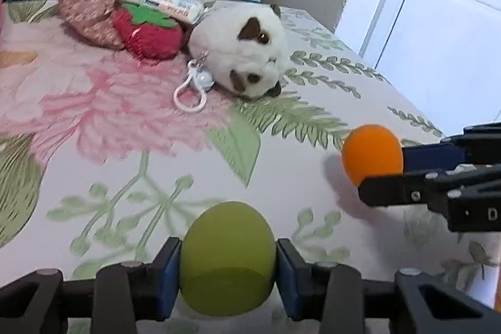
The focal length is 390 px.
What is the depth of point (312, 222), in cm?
23.1
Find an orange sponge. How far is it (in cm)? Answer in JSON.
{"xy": [371, 153], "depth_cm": 23.2}
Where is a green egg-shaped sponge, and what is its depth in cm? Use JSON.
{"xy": [227, 257], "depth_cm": 13.3}
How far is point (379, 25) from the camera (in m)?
0.723
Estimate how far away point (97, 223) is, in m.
0.197
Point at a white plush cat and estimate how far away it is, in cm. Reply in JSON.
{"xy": [247, 56], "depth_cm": 27.7}
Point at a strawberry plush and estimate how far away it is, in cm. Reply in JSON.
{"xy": [146, 33], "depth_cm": 31.3}
